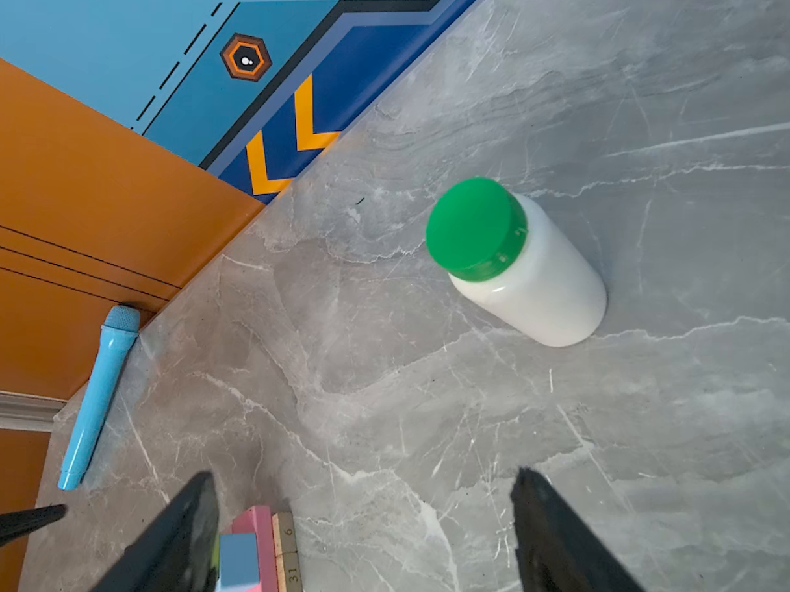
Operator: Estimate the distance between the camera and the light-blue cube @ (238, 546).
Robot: approximately 29.6 cm
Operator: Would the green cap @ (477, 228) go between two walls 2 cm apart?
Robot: no
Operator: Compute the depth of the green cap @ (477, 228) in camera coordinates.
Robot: approximately 17.6 cm
